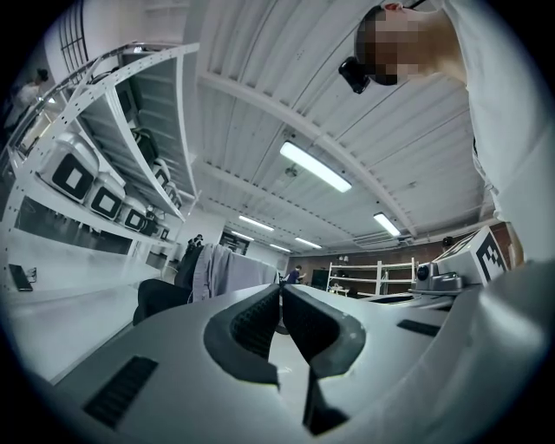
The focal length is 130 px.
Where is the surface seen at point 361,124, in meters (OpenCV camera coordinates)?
(1.007, -1.172, 1.226)

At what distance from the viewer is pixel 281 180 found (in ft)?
7.286

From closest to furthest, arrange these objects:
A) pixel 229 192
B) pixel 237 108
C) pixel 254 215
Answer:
1. pixel 237 108
2. pixel 229 192
3. pixel 254 215

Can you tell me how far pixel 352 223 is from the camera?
340.7cm

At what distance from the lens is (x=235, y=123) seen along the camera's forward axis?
166.6cm

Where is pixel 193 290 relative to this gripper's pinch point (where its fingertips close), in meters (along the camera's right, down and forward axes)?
(-0.207, 0.113, 0.146)

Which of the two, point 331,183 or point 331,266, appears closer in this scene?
point 331,183

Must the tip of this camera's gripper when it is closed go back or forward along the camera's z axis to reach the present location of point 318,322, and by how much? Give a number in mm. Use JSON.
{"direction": "back", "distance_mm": 43}

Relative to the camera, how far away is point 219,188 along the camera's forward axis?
3.462 m

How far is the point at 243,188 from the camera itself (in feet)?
9.600

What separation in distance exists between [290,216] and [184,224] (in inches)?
111.52

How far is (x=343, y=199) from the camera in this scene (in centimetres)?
264.2

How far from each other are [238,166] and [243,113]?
4.010ft

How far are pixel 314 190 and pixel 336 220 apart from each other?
1419 mm

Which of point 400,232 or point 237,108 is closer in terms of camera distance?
point 237,108

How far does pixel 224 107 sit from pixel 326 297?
7.464ft

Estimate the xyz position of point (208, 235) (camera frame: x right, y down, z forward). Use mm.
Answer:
(-2673, 573, 4668)

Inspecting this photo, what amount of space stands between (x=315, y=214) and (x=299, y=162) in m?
2.153

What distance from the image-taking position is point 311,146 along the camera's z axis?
153.1 centimetres

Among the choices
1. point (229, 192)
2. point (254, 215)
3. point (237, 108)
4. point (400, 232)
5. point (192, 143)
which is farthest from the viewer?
point (254, 215)

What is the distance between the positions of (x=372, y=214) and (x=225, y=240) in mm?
4497

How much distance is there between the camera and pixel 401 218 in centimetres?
230.1

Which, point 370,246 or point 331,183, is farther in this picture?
point 370,246

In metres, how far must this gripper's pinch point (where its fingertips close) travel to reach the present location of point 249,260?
0.285

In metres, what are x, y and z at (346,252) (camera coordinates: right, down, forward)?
(2.584, 1.228, 4.587)

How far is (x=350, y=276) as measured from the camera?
4130mm

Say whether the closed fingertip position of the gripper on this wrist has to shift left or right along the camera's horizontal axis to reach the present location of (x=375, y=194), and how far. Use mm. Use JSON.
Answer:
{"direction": "right", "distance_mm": 1698}
